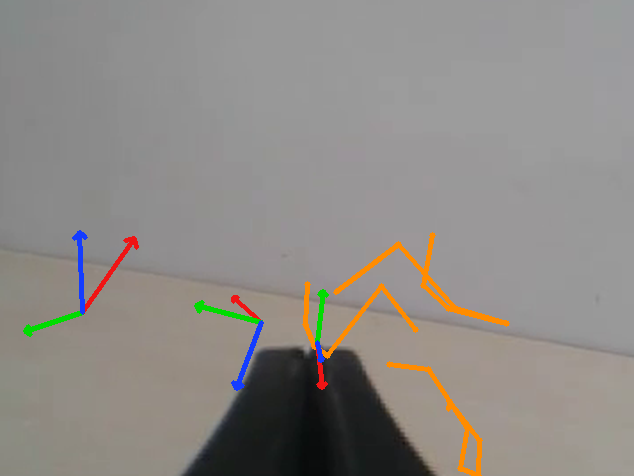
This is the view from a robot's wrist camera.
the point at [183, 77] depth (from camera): 24.2 in
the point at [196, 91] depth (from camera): 24.3 in
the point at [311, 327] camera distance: 25.5 in
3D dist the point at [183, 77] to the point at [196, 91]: 0.5 in
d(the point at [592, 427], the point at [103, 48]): 16.4 in
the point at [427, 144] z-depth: 24.4 in
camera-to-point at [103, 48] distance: 24.0 in
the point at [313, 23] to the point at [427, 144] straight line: 4.6 in
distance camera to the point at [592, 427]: 22.8 in
